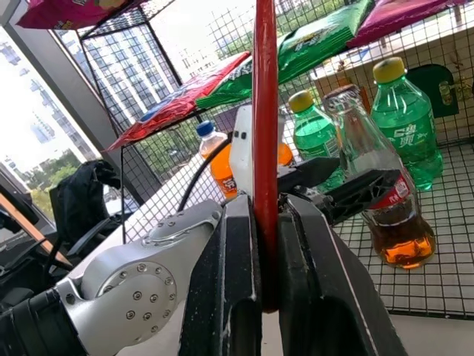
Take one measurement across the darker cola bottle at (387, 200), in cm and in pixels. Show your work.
Actual size ≈ 17.9 cm
Edge pixels: (341, 86), (414, 267)
Apparent size = √((414 - 341)² + (267 - 86)²) = 195 px
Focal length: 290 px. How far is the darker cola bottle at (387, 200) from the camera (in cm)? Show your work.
Depth = focal length · actual size / apparent size = 290 · 17.9 / 195 = 26.6 cm
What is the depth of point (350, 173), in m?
0.260
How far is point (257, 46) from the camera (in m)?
0.081
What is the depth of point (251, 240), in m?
0.069
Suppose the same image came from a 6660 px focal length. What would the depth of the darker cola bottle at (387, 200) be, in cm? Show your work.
Depth = focal length · actual size / apparent size = 6660 · 17.9 / 195 = 611.4 cm
